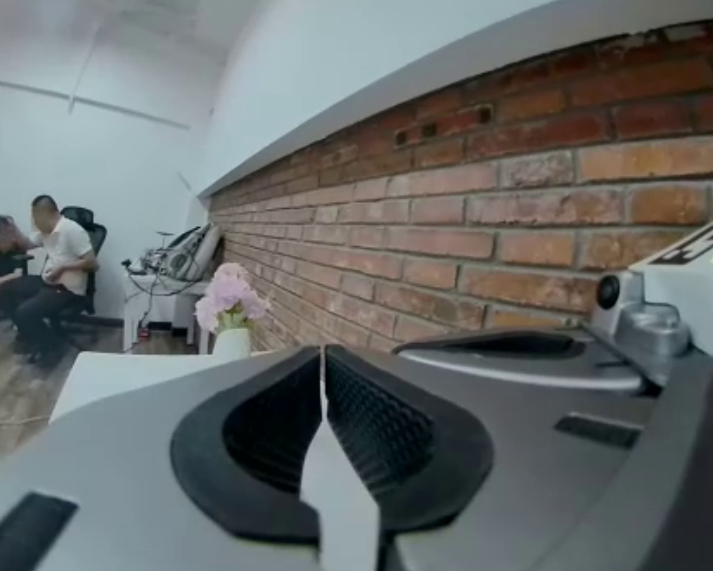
Operator: Pixel (222, 158) or pixel (551, 310): which one is nearer the camera?
Robot: pixel (551, 310)
Operator: I want to know how far pixel (293, 37) is from the camera. [m] Round it.
Robot: 0.7
Operator: What's the z-distance of pixel (101, 213) from the camera in m? Round it.
Robot: 1.7
